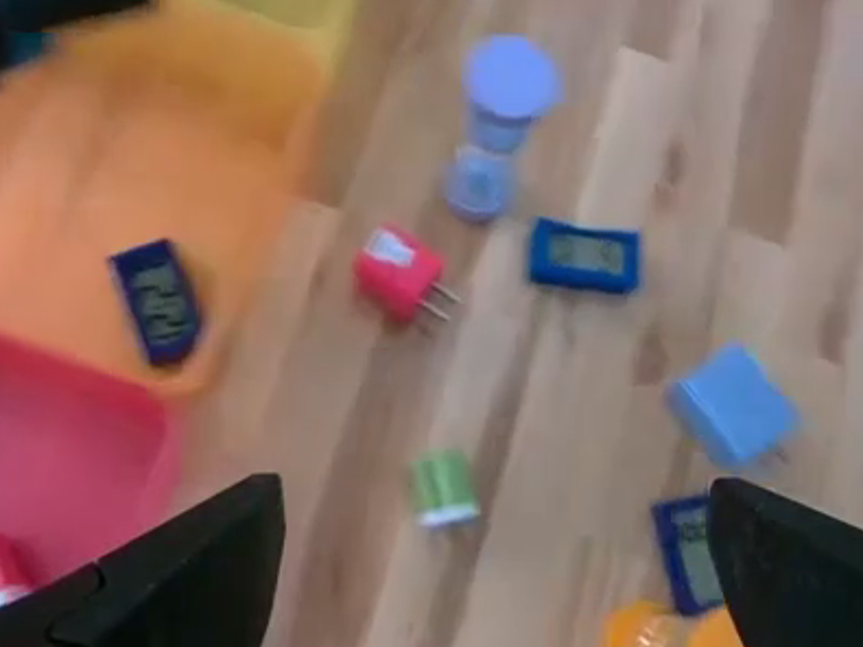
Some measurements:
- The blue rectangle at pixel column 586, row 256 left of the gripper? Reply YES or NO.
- NO
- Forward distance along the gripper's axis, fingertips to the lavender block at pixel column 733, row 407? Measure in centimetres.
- 25.6 centimetres
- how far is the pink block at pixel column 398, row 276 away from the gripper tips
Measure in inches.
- 10.6 inches
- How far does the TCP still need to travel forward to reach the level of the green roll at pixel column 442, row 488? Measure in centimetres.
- 21.4 centimetres
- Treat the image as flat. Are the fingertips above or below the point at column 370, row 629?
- above
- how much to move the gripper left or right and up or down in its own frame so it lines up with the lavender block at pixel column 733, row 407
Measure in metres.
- right by 0.150 metres and down by 0.078 metres
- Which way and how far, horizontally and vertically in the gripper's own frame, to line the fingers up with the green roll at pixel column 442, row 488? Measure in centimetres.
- left by 0.5 centimetres and down by 10.4 centimetres
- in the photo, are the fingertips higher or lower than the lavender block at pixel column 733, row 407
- lower
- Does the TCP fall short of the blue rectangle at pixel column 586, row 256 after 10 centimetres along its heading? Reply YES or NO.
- YES
